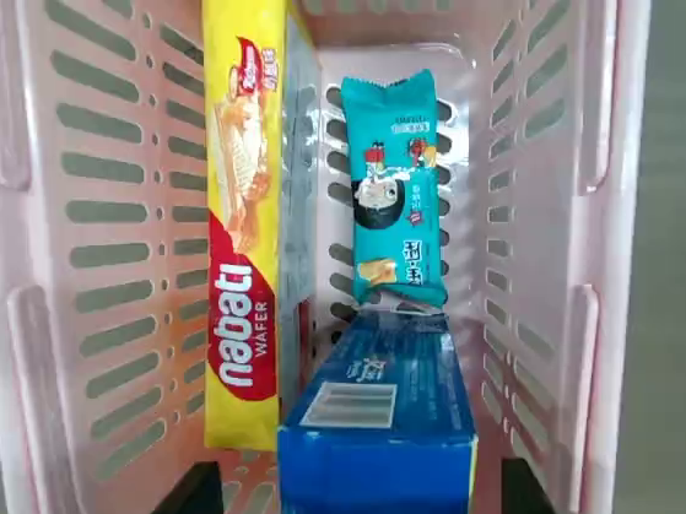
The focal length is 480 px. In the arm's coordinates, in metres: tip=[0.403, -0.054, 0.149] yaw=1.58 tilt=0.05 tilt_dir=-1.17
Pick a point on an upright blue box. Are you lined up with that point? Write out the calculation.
Upright blue box: at (378, 454)
Spot straight below the gripper: (366, 462)
Gap right in the image ≈ 0.006 m
Gap up in the image ≈ 0.018 m
Image right, in the arm's axes = (cos(yaw), sin(yaw)) = (cos(1.58), sin(1.58)) = (-0.009, 1.000)
Image up, in the arm's axes = (-sin(yaw), cos(yaw)) = (-1.000, -0.009)
Move = gap right · image right + gap up · image up = 0.006 · (-0.009, 1.000) + 0.018 · (-1.000, -0.009) = (-0.018, 0.006) m
Goal = tip + move = (0.403, -0.054) + (-0.018, 0.006) = (0.385, -0.048) m
Length of the move = √((-0.018)² + 0.006²) = 0.019 m
Lined up (within 0.02 m)? 0.019 < 0.02, so yes
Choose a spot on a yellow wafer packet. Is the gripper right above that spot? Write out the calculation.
Yellow wafer packet: at (244, 247)
Spot straight below the gripper: (366, 462)
Gap right in the image ≈ -0.054 m
Gap up in the image ≈ 0.070 m
Image right, in the arm's axes = (cos(yaw), sin(yaw)) = (cos(1.58), sin(1.58)) = (-0.009, 1.000)
Image up, in the arm's axes = (-sin(yaw), cos(yaw)) = (-1.000, -0.009)
Move = gap right · image right + gap up · image up = -0.054 · (-0.009, 1.000) + 0.070 · (-1.000, -0.009) = (-0.070, -0.055) m
Goal = tip + move = (0.403, -0.054) + (-0.070, -0.055) = (0.333, -0.109) m
Length of the move = √((-0.070)² + (-0.055)²) = 0.089 m
Lined up (within 0.02 m)? 0.089 ≥ 0.02, so no
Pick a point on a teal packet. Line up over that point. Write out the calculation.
Teal packet: at (393, 203)
Spot straight below the gripper: (366, 462)
Gap right in the image ≈ 0.004 m
Gap up in the image ≈ 0.090 m
Image right, in the arm's axes = (cos(yaw), sin(yaw)) = (cos(1.58), sin(1.58)) = (-0.009, 1.000)
Image up, in the arm's axes = (-sin(yaw), cos(yaw)) = (-1.000, -0.009)
Move = gap right · image right + gap up · image up = 0.004 · (-0.009, 1.000) + 0.090 · (-1.000, -0.009) = (-0.090, 0.003) m
Goal = tip + move = (0.403, -0.054) + (-0.090, 0.003) = (0.313, -0.051) m
Length of the move = √((-0.090)² + 0.003²) = 0.090 m
Lined up before the move (within 0.02 m)? 0.090 ≥ 0.02, so no
